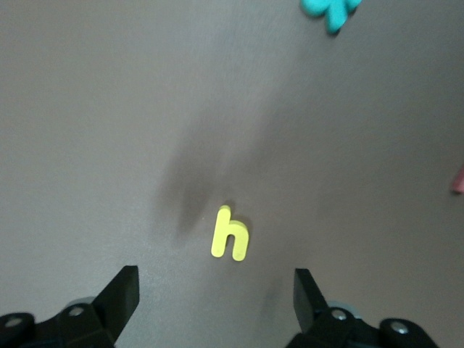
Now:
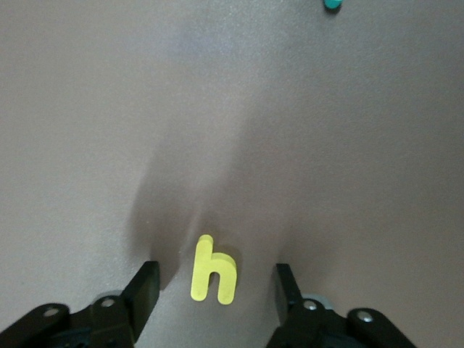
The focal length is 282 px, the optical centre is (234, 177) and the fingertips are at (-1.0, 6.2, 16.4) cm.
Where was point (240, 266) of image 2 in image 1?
[251, 231]
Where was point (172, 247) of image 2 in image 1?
[197, 213]
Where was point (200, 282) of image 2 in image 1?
[219, 242]
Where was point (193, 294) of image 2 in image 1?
[213, 252]
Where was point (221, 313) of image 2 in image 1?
[234, 268]
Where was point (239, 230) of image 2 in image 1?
[252, 202]
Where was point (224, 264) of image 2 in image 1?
[239, 229]
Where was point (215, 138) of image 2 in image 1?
[237, 129]
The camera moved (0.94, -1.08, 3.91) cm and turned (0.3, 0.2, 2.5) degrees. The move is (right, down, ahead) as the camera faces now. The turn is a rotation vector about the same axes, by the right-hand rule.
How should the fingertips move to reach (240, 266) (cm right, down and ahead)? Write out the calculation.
Match in image 1: (251, 231)
Lens distortion: small
With the camera's turn undone = (251, 231) rotated by (-0.3, -0.2, -2.5) degrees = (252, 232)
Parallax in y = 232 - 266 = -34 px
Pixels from centre = 232 - 177 = 55 px
Depth = (focal length * move down - pixels from centre * move ahead) / parallax = (282 * (-1.08) - 55 * 3.91) / (-34) = (-304.56 - 215.05) / (-34) = -519.61 / (-34) = 15.3 cm
Right of the camera = (x - centre x) * depth / focal length = (240 - 234) * 15.3 / 282 = 0.3 cm
Down from the camera = (y - centre y) * depth / focal length = (266 - 177) * 15.3 / 282 = 4.8 cm
From the fingertips = (right, down, depth) - fingertips = (0.3, 4.8, 15.3) - (-1.0, 6.2, 16.4) = (1.3, -1.4, -1.1) cm
Between the fingers? maybe
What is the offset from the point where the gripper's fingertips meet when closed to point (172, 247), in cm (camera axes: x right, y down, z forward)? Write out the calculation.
Match in image 1: (197, 213)
Lens distortion: small
With the camera's turn undone = (197, 213) rotated by (-0.3, -0.2, -2.5) degrees = (198, 216)
Parallax in y = 216 - 247 = -31 px
Pixels from centre = 216 - 177 = 39 px
Depth = (focal length * move down - pixels from centre * move ahead) / parallax = (282 * (-1.08) - 39 * 3.91) / (-31) = (-304.56 - 152.49) / (-31) = -457.05 / (-31) = 14.7 cm
Right of the camera = (x - centre x) * depth / focal length = (172 - 234) * 14.7 / 282 = -3.2 cm
Down from the camera = (y - centre y) * depth / focal length = (247 - 177) * 14.7 / 282 = 3.6 cm
From the fingertips = (right, down, depth) - fingertips = (-3.2, 3.6, 14.7) - (-1.0, 6.2, 16.4) = (-2.2, -2.6, -1.7) cm
Between the fingers? no
